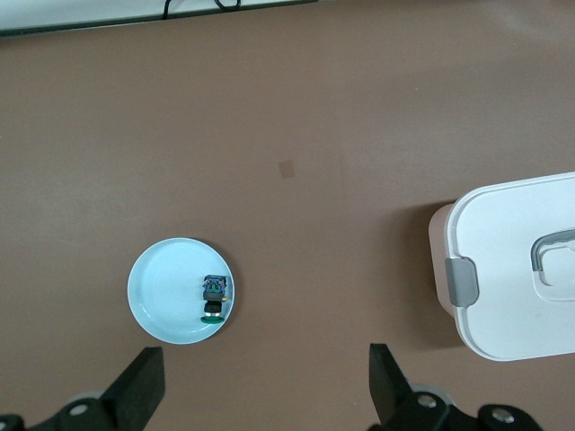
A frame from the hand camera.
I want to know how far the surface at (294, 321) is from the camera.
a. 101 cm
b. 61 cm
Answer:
b
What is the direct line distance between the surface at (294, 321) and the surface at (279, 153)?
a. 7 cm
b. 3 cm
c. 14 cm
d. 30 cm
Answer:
d
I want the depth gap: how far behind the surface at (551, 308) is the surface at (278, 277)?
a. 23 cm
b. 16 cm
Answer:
b
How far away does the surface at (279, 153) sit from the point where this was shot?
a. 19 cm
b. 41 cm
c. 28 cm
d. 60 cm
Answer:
d
